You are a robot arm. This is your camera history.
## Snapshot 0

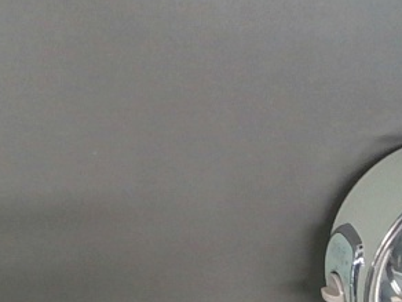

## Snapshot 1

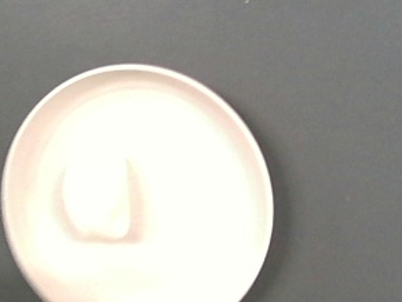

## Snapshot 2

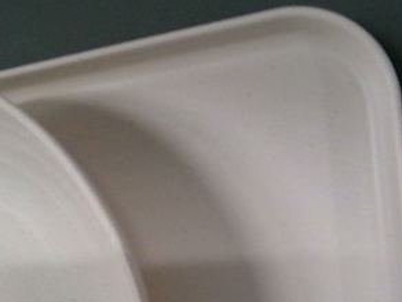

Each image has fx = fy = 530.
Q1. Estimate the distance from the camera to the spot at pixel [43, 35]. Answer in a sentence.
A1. The z-distance from the camera to the spot at pixel [43, 35] is 22.3 cm.

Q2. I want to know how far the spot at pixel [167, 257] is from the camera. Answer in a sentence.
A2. The estimated depth of the spot at pixel [167, 257] from the camera is 19.5 cm.

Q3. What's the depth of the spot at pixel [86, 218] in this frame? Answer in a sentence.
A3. The z-distance from the camera to the spot at pixel [86, 218] is 16.6 cm.

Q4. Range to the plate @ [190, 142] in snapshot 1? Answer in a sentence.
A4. The distance between the lens and the plate @ [190, 142] in snapshot 1 is 37.7 cm.

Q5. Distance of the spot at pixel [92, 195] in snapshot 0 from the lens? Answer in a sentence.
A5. The z-distance from the camera to the spot at pixel [92, 195] in snapshot 0 is 57.0 cm.

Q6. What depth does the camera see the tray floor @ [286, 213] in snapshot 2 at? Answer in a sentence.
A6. The z-distance from the camera to the tray floor @ [286, 213] in snapshot 2 is 18.3 cm.

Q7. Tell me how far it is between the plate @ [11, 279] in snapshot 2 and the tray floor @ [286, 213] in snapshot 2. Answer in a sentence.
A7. The straight-line distance between the plate @ [11, 279] in snapshot 2 and the tray floor @ [286, 213] in snapshot 2 is 9.6 cm.

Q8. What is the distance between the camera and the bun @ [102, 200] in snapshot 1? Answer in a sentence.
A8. From the lens, the bun @ [102, 200] in snapshot 1 is about 37.1 cm away.

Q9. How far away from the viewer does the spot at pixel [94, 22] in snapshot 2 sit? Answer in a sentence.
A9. The spot at pixel [94, 22] in snapshot 2 lies at roughly 21.5 cm from the camera.

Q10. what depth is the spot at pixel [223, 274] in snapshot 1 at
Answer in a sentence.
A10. The spot at pixel [223, 274] in snapshot 1 has a depth from the camera of 36.4 cm.

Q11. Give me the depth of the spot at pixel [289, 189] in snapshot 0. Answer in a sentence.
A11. The spot at pixel [289, 189] in snapshot 0 has a depth from the camera of 57.9 cm.

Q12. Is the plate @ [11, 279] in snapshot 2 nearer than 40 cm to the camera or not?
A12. yes

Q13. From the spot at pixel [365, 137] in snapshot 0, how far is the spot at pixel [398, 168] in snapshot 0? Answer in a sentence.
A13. The 3D distance between the spot at pixel [365, 137] in snapshot 0 and the spot at pixel [398, 168] in snapshot 0 comes to 6.3 cm.

